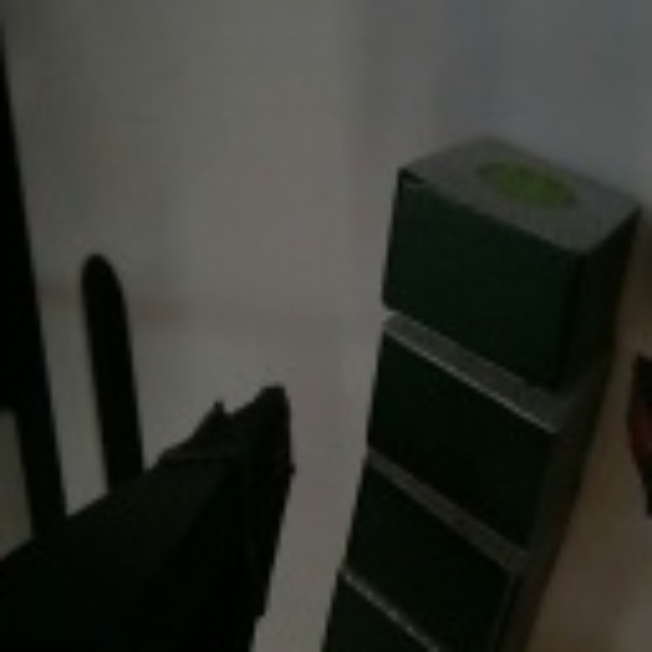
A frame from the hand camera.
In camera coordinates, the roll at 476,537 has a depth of 15.9cm.
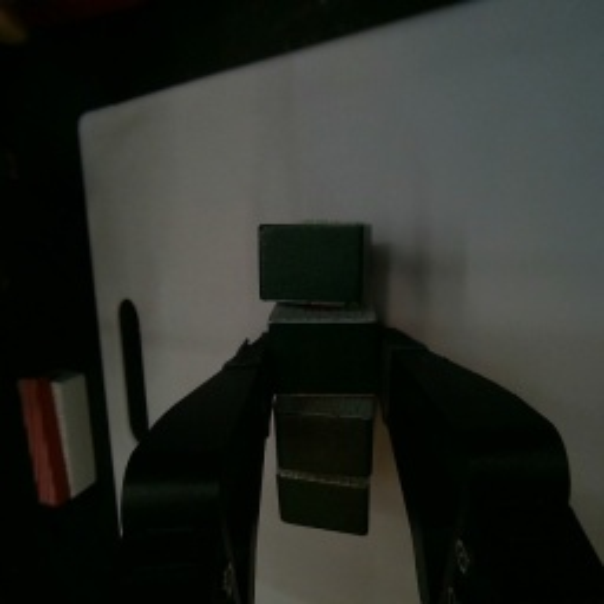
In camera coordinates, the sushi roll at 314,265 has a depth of 12.5cm.
